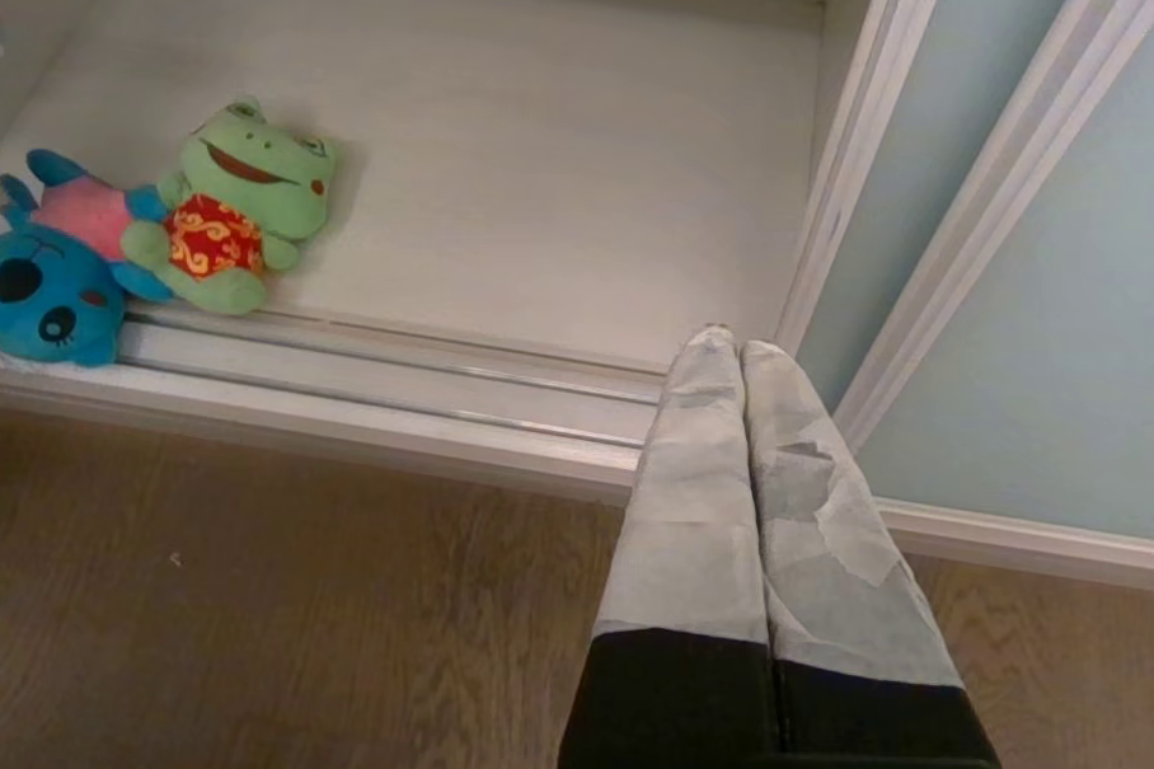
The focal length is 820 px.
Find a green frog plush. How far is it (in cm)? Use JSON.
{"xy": [244, 191], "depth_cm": 71.0}
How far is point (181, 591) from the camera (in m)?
0.722
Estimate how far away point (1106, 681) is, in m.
0.754
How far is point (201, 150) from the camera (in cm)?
70.7
